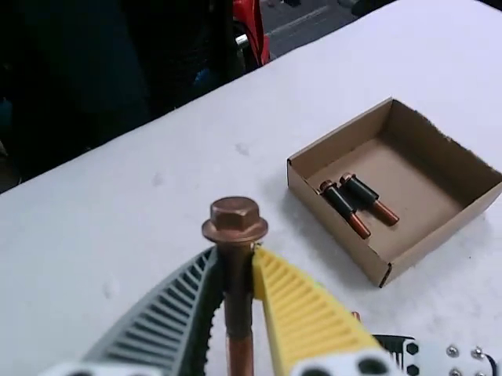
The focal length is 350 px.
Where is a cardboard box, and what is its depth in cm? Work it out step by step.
Location: (431, 180)
Endpoints: (331, 233), (443, 134)
Size in the image = √((443 - 331)² + (233 - 134)²) = 149 px
Real size ≈ 16.7 cm
Distance = focal length × real size / size in the image = 350 × 16.7 / 149 = 39.2 cm
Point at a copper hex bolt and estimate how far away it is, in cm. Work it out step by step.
Location: (349, 180)
Endpoints: (342, 175), (397, 222)
Size in the image = √((397 - 342)² + (222 - 175)²) = 72 px
Real size ≈ 7.6 cm
Distance = focal length × real size / size in the image = 350 × 7.6 / 72 = 36.9 cm
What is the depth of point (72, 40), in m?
0.438
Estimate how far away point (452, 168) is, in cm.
39.5
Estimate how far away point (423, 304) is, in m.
0.329
